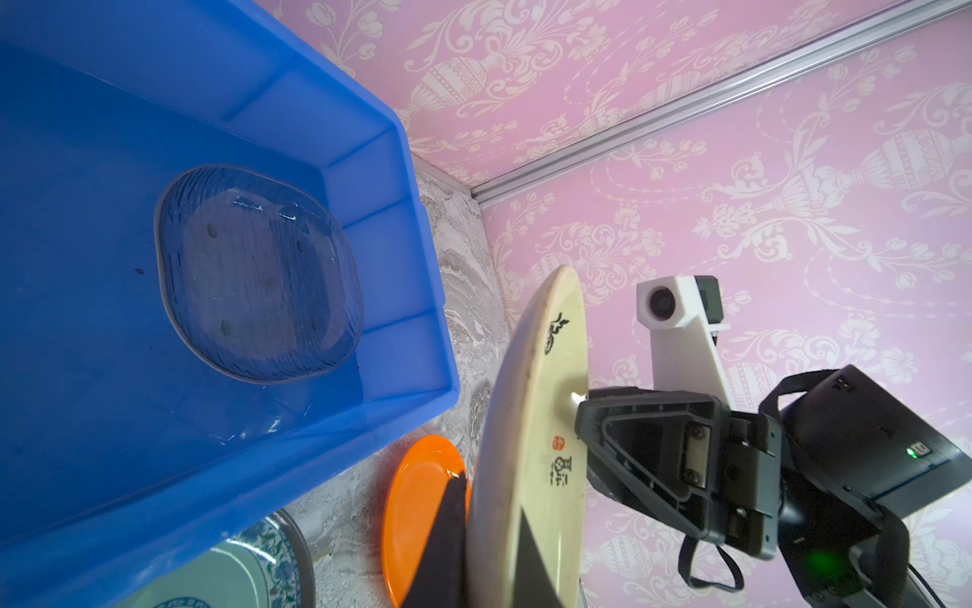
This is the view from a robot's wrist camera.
Q1. To reach where the teal plate located at (254, 571) sits, must the orange plate located at (430, 465) move closer to the camera or farther from the camera?
A1. Closer

Q2. If a person carried the blue plastic bin located at (153, 452) to the orange plate located at (430, 465), would they be moving it farther from the camera or closer to the camera?
A2. Farther

Q3. Given the blue plastic bin located at (153, 452), is the teal plate located at (254, 571) down or up from it in the picture?
A3. Down

Q4. In the photo, is the orange plate located at (430, 465) right or left of the teal plate located at (254, 571)?
A4. Right

Q5. which way does the orange plate located at (430, 465) need to move to get to the blue plastic bin located at (153, 452)? left or right?
A5. Left

